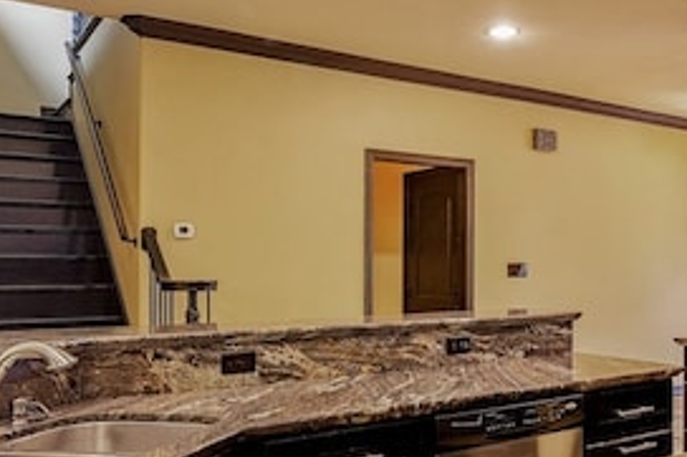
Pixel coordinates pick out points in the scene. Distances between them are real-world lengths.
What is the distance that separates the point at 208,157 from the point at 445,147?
5.87 feet

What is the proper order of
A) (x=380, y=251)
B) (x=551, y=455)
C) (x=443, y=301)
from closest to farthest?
(x=551, y=455) < (x=443, y=301) < (x=380, y=251)

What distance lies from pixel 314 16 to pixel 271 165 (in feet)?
3.46

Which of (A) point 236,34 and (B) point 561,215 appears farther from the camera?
(B) point 561,215

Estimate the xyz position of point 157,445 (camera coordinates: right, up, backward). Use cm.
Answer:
(-49, -59, -219)

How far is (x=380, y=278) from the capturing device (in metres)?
7.38

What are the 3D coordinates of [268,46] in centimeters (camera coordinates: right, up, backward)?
(-44, 116, -529)

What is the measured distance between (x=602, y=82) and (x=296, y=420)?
462 centimetres

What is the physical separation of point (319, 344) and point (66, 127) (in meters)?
4.90

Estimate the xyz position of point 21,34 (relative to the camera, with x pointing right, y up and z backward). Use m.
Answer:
(-2.79, 1.71, -7.83)

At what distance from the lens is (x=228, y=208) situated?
519 cm

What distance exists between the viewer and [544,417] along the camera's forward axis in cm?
256

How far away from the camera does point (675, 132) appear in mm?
7099

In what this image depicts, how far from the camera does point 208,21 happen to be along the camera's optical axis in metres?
4.97

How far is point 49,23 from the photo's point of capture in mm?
7839

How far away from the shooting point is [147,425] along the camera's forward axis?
7.62ft

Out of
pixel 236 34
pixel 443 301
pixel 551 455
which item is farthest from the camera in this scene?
pixel 443 301

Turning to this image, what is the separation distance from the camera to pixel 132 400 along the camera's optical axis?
261 centimetres

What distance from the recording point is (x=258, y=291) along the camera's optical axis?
5259mm

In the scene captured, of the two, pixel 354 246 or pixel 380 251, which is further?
pixel 380 251

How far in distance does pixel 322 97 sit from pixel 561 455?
3.48 meters

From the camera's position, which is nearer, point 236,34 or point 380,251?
point 236,34

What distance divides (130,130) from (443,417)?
11.1 ft
